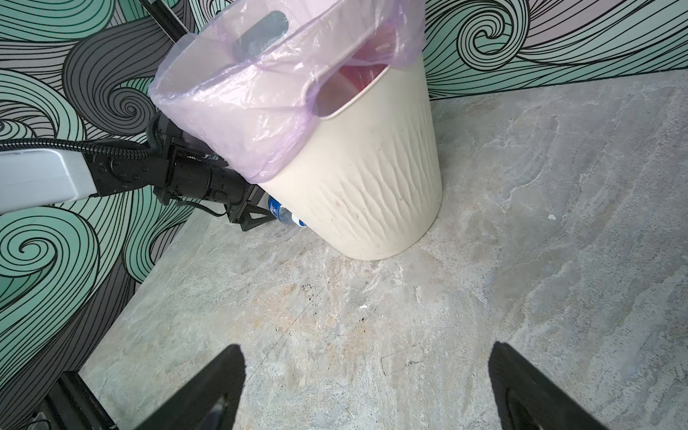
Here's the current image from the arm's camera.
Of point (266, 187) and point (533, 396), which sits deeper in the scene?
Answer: point (266, 187)
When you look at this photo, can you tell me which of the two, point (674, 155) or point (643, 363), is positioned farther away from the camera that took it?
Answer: point (674, 155)
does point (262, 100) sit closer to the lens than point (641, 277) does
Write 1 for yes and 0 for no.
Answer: 1
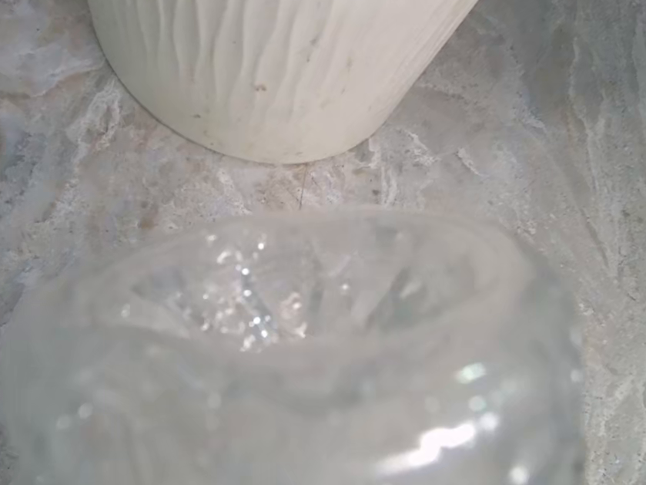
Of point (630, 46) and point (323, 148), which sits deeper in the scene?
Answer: point (630, 46)
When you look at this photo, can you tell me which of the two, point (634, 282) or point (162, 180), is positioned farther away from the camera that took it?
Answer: point (634, 282)
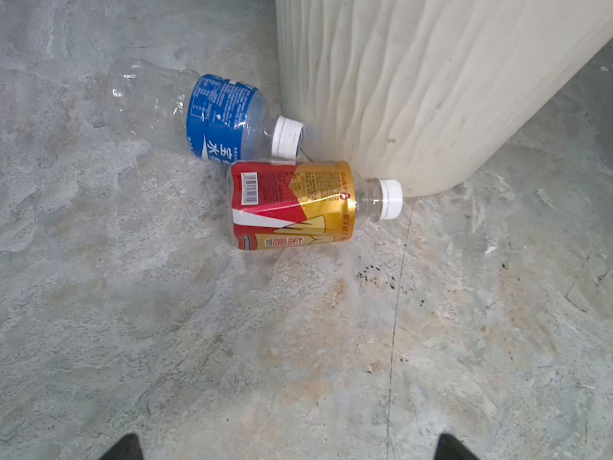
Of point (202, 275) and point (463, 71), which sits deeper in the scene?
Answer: point (202, 275)
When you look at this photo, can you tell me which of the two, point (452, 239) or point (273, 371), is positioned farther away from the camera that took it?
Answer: point (452, 239)
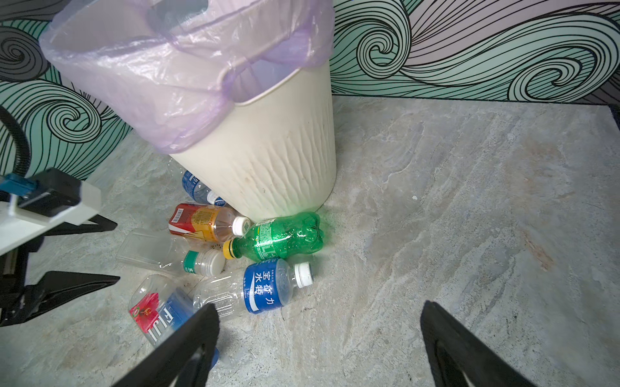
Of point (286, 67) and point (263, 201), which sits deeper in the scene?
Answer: point (263, 201)
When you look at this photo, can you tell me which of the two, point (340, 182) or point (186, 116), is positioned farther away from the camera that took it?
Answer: point (340, 182)
